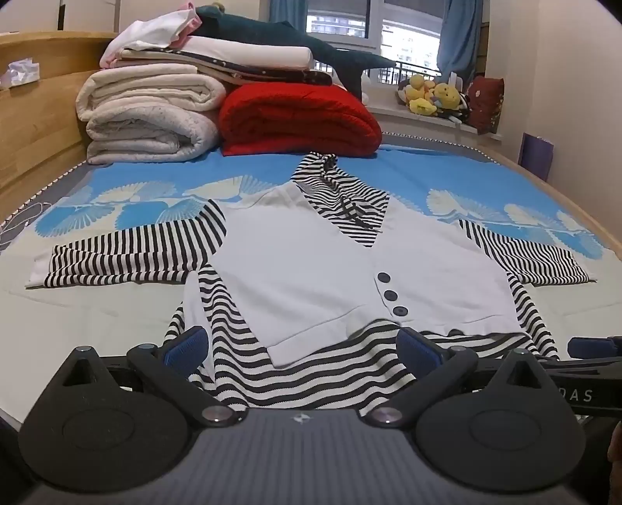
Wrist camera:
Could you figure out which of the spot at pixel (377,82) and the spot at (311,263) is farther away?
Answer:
spot at pixel (377,82)
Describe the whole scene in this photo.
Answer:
A black-and-white striped top with a white front layer is spread out on a bed with a patterned sheet. Folded bedding is stacked behind it, and yellow plush toys sit by a window with blue curtains. Dark gripper parts fill the bottom of the view.
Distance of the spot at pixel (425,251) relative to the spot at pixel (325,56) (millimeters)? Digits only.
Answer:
952
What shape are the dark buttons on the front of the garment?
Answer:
Round, flat discs
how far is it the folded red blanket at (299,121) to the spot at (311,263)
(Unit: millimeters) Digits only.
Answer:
673
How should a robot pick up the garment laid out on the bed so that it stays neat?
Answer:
Grip it gently at both shoulders and lift slowly so the fabric doesn't bunch up.
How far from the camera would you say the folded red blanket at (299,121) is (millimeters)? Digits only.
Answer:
923
